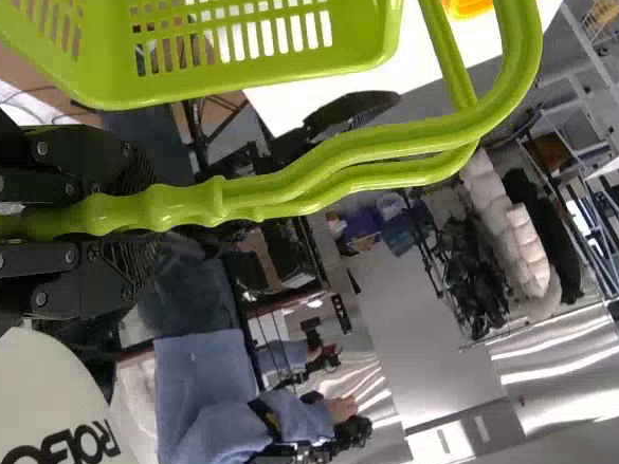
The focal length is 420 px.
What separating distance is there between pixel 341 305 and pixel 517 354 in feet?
4.979

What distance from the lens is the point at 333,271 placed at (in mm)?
3914

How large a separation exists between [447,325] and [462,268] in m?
1.848

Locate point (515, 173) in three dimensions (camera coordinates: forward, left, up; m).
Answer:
(3.289, -1.639, 0.463)

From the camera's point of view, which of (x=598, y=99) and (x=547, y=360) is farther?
(x=547, y=360)

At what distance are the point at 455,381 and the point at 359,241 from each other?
1.899 m

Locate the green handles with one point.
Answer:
[317,178]

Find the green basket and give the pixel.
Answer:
(233, 24)

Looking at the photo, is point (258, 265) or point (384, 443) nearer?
point (258, 265)

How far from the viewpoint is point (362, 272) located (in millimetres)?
5078

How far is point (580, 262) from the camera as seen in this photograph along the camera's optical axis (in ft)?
10.491

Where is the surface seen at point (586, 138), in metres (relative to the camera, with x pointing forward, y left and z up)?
(3.353, -2.258, 0.759)

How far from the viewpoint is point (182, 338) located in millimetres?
1033

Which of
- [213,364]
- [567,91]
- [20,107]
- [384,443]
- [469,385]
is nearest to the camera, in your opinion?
[213,364]

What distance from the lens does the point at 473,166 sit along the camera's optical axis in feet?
10.416

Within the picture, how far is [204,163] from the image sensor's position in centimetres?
129.2

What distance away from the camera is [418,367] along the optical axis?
475.5 centimetres

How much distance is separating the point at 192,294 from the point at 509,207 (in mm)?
2691

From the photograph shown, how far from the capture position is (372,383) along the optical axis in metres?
3.672
